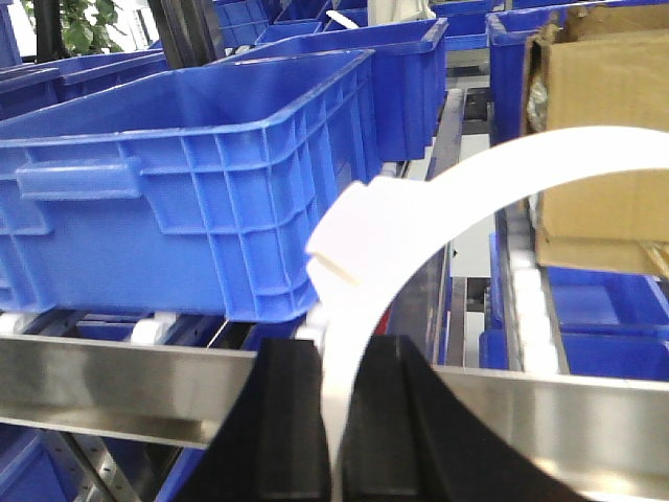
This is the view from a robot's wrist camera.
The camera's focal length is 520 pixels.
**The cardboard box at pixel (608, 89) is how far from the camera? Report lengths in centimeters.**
It's roughly 37.8 cm from the lens.

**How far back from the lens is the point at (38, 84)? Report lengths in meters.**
It's about 0.800 m away.

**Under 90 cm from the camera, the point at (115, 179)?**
Yep

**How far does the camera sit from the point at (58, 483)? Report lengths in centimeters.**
Roughly 74.5 cm from the viewpoint.

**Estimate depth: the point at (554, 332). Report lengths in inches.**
15.1 in from the camera.

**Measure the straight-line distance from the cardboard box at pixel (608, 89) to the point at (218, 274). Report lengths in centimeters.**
The distance is about 32.2 cm.

